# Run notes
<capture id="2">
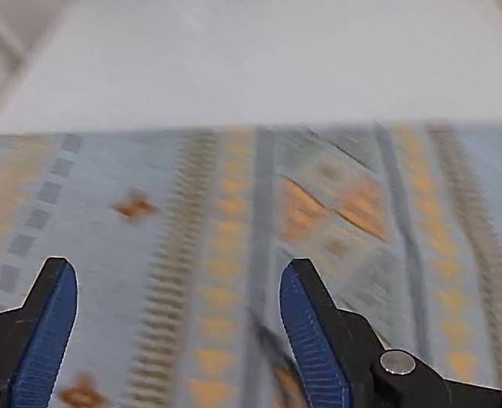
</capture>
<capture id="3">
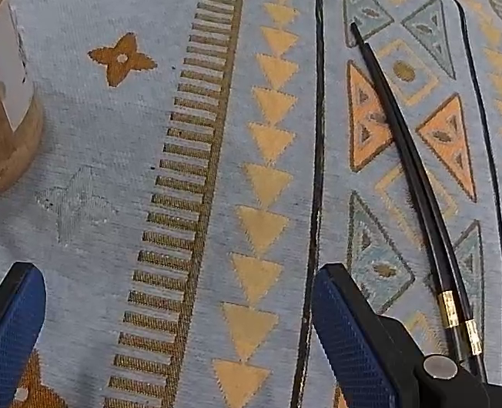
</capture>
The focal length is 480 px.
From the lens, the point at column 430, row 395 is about 8 centimetres away.
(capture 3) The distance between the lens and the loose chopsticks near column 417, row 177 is 28 centimetres.
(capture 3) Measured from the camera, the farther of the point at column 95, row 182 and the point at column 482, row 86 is the point at column 482, row 86.
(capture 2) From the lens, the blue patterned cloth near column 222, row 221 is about 44 centimetres away.
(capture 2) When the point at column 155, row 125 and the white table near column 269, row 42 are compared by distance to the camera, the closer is the point at column 155, row 125.
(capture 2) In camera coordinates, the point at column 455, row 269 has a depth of 37 centimetres.
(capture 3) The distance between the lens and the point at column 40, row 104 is 24 centimetres.
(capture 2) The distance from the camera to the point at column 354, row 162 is 48 centimetres.
